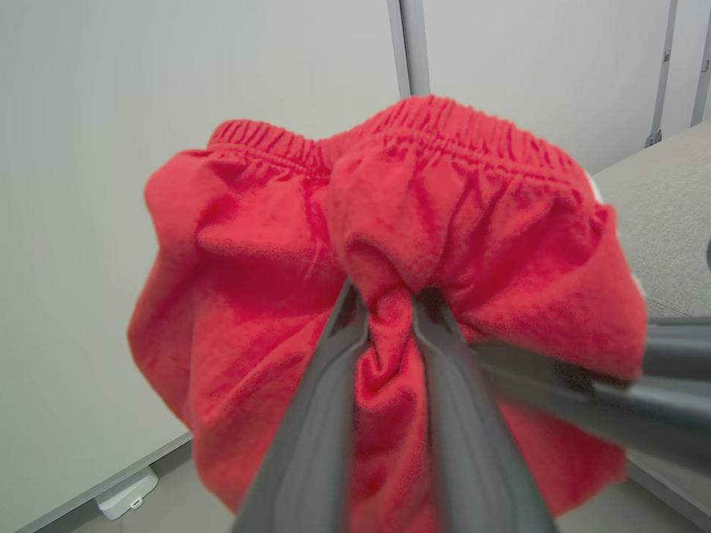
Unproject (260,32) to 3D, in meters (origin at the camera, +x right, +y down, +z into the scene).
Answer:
(-0.142, -0.353, 0.547)

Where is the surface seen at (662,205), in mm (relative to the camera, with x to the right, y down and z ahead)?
(431, -86, 451)

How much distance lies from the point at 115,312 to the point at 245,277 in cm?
59.7

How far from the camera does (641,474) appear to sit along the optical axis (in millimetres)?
412

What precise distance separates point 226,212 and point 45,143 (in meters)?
0.53

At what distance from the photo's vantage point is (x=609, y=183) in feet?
1.88

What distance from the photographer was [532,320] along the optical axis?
72 mm

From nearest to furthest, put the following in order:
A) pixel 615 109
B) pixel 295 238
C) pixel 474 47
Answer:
pixel 295 238 → pixel 474 47 → pixel 615 109

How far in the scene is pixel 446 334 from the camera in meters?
0.07

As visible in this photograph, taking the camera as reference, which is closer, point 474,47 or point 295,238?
point 295,238

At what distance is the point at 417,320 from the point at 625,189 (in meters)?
0.63

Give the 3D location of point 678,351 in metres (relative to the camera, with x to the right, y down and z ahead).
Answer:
(0.069, 0.018, 0.069)

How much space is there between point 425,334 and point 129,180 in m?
0.59

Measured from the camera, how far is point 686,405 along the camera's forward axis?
6.0 centimetres

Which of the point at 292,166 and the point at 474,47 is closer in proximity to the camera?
the point at 292,166

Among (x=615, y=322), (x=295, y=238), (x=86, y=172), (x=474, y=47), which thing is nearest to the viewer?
(x=615, y=322)

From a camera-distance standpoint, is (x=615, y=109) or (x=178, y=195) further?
(x=615, y=109)

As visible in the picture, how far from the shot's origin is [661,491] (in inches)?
15.58

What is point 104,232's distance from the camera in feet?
1.80

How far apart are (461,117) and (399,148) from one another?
0.02 m

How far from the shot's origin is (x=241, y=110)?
1.884 feet

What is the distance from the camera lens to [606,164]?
45.80 inches
